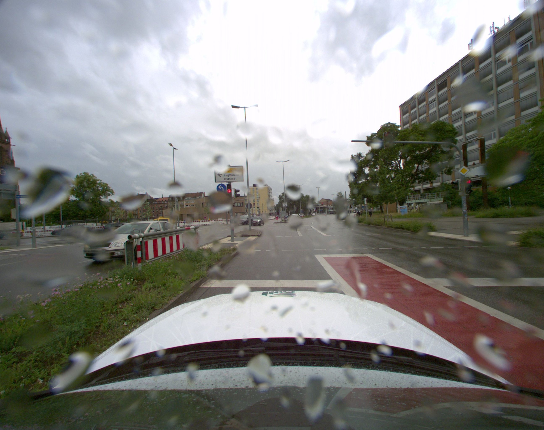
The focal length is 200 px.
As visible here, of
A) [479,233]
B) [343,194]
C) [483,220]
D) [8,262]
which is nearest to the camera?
[8,262]

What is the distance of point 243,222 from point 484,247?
3086 centimetres

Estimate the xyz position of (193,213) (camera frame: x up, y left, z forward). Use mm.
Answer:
(96, 22503, 55457)

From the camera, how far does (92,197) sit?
73.7 metres

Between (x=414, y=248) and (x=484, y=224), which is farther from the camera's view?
(x=484, y=224)

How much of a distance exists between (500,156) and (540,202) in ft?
91.6

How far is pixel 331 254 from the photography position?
25.0 feet

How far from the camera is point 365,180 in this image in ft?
150

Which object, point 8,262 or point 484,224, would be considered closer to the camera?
point 8,262

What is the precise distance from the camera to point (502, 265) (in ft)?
18.1

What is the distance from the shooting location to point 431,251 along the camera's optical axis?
7.68 metres

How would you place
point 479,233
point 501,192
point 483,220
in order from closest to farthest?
point 479,233 < point 501,192 < point 483,220

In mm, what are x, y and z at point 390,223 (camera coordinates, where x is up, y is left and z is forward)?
(-847, -10688, 18905)

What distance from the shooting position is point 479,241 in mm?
9655

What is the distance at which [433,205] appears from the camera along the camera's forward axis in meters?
30.8

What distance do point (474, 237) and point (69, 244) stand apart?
93.7 feet

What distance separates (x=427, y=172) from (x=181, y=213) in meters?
56.3

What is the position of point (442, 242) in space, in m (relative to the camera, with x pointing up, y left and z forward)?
(-1.38, -8.24, 10.03)

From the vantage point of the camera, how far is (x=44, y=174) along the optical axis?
68.7 metres

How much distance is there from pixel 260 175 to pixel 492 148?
15.3 m

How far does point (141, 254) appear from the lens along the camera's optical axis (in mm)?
5234

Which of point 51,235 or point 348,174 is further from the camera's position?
point 348,174

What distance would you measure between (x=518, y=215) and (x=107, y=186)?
105 m
